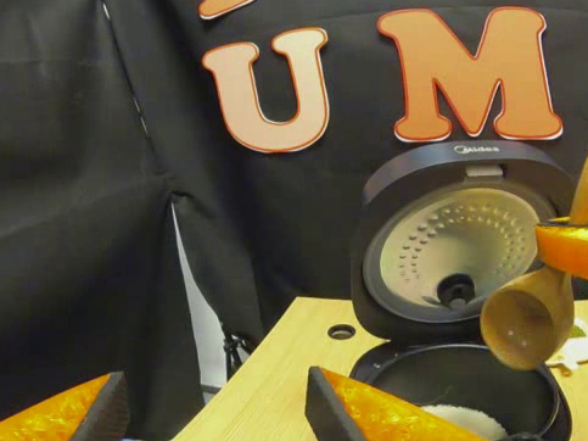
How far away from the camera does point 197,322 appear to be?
4.077 ft

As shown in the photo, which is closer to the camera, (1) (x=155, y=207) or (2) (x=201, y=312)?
(1) (x=155, y=207)

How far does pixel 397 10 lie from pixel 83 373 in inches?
44.19

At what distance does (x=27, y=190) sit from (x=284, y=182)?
0.591 meters

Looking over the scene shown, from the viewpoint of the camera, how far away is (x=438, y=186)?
303mm

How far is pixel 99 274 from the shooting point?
779mm

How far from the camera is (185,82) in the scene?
0.968 metres

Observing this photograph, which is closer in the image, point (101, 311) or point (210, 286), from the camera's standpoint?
point (101, 311)

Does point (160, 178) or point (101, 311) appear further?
point (160, 178)

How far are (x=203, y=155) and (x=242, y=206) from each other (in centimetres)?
19.7

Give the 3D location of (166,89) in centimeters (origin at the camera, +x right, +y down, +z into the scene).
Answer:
(-33.7, -41.1, 96.7)

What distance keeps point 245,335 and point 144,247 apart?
538 millimetres

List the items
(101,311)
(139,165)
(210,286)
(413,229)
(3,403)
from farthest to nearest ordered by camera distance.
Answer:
1. (210,286)
2. (139,165)
3. (101,311)
4. (3,403)
5. (413,229)

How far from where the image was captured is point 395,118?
780mm

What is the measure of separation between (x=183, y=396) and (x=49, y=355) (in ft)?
2.226

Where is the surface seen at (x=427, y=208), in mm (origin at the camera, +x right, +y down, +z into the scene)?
(119, -11, 329)

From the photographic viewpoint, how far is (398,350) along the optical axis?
42.3 centimetres

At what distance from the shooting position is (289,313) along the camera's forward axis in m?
0.872

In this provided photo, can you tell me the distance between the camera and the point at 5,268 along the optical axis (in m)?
0.534

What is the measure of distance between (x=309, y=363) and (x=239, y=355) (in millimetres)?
711

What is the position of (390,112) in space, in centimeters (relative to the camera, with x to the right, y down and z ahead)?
(21.2, -25.2, 78.0)

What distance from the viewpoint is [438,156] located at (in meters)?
0.298

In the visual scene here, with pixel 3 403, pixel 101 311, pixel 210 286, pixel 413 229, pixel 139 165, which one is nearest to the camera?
pixel 413 229
